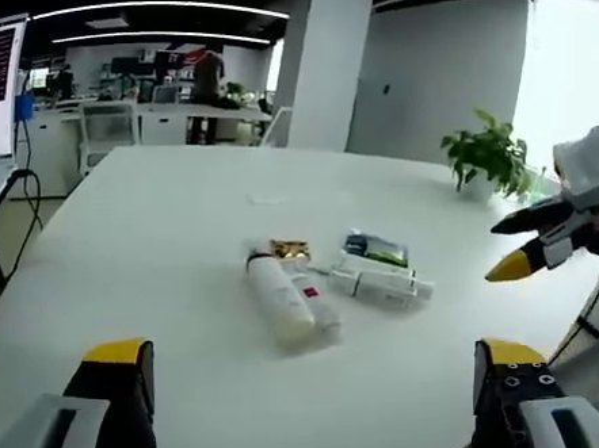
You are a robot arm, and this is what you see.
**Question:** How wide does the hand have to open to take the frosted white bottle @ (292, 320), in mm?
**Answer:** 43 mm.

